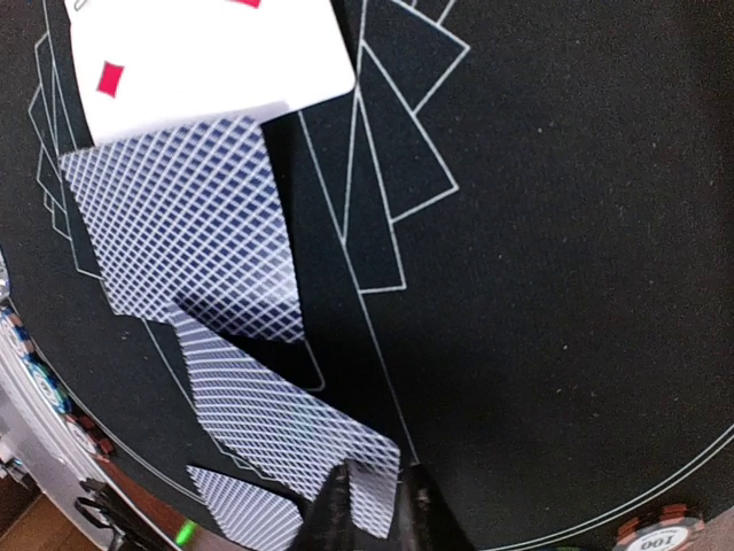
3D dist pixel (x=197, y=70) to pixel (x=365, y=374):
0.090 m.
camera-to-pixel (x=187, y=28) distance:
0.074 m.
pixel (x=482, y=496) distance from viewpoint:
0.115 m.
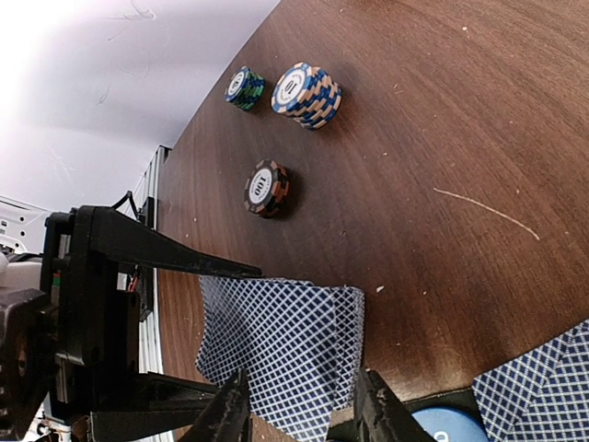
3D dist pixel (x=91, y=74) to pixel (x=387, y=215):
0.503 m.
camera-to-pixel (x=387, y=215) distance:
0.153 m.
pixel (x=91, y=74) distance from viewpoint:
0.389 m.
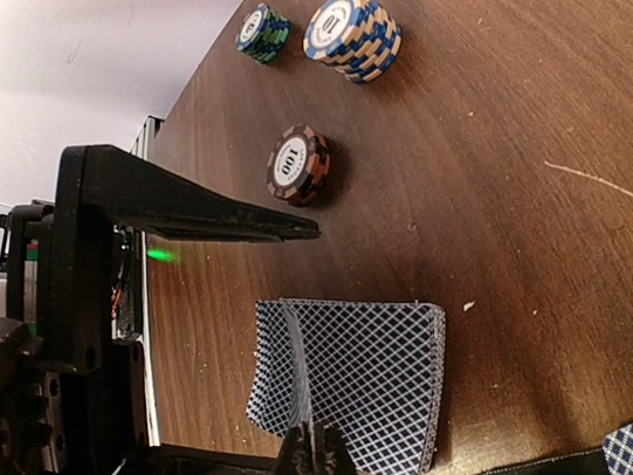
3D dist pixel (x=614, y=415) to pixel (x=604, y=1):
0.137 m.
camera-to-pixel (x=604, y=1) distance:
0.099 m.
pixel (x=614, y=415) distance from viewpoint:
0.081 m.
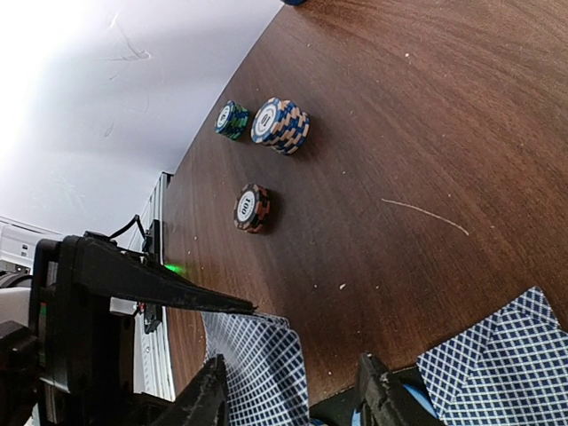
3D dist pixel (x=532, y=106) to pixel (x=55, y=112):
0.639 m.
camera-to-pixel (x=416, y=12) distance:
0.169 m.
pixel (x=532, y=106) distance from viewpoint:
0.102 m.
